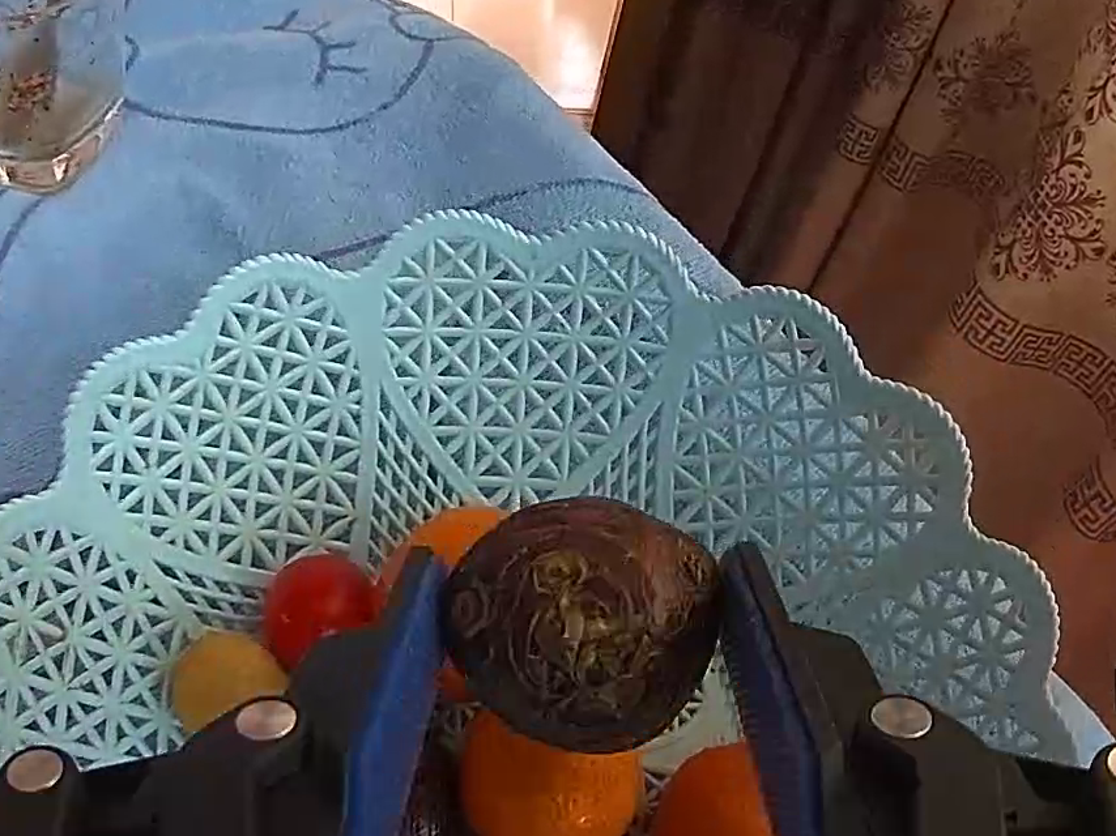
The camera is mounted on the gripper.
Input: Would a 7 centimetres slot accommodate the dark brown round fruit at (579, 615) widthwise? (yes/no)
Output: yes
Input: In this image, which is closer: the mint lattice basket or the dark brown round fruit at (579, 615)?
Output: the dark brown round fruit
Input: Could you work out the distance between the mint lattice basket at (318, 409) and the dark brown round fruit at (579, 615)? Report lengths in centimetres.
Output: 9.3 centimetres
